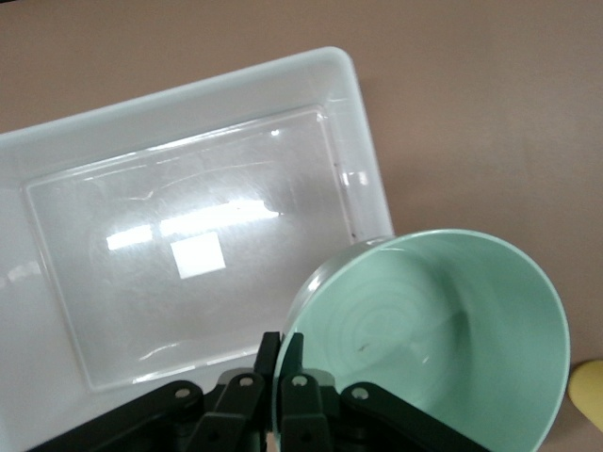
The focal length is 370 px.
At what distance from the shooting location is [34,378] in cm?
32.1

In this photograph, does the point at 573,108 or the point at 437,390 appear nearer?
the point at 437,390

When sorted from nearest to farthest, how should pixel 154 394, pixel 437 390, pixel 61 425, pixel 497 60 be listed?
pixel 154 394 < pixel 437 390 < pixel 61 425 < pixel 497 60

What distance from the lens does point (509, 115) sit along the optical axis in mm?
351

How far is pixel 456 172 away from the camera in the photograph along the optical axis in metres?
0.354

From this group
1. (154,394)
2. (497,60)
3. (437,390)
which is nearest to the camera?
(154,394)

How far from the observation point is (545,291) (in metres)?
0.150

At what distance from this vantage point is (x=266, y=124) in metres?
0.347

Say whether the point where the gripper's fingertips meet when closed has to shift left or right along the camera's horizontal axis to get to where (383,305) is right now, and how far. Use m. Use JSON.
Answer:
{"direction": "right", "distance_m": 0.052}

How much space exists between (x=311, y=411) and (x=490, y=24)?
38.9 cm

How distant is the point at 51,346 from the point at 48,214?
0.126m

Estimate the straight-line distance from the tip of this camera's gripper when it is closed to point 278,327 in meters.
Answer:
0.201

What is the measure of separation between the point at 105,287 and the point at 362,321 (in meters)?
0.279

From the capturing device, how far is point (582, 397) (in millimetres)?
349

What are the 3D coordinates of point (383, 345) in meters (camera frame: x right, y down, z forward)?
(0.043, 0.062, 0.197)

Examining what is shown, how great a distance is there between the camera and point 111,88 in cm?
34.3

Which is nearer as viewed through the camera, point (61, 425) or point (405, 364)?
point (405, 364)

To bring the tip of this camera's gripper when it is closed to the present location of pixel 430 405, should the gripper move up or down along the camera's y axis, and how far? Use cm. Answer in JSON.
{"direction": "down", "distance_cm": 3.2}

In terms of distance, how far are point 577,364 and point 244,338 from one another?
1.117 feet

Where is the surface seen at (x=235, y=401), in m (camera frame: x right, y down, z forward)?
(-0.020, 0.050, 0.106)

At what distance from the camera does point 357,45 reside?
345 millimetres

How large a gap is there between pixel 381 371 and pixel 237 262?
19.6 cm

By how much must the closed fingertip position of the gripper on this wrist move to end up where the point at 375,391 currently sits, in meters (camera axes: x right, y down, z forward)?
(0.032, -0.013, -0.054)

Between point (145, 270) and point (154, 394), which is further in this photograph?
point (145, 270)

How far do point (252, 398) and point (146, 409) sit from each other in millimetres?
29

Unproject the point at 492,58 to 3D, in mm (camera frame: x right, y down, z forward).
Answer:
(180, -164, 347)

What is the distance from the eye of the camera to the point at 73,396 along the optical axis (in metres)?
0.349
